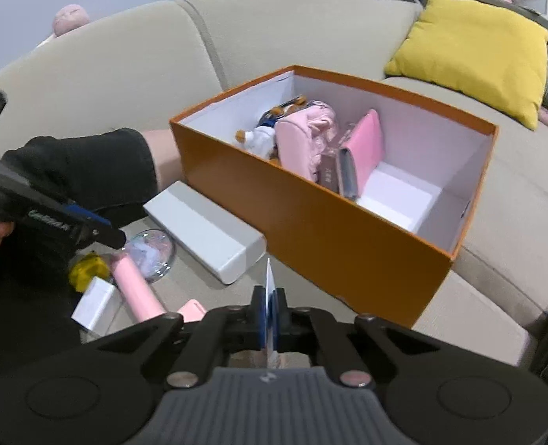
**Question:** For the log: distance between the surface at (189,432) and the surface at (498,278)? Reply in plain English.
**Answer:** It's about 12.7 in.

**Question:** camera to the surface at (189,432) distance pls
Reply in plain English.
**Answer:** Looks like 1.6 in.

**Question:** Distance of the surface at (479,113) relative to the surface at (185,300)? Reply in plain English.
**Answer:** 25.1 in

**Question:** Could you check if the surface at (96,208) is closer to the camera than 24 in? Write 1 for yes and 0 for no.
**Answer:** 1

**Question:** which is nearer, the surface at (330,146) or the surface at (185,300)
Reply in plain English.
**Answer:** Pretty sure it's the surface at (185,300).

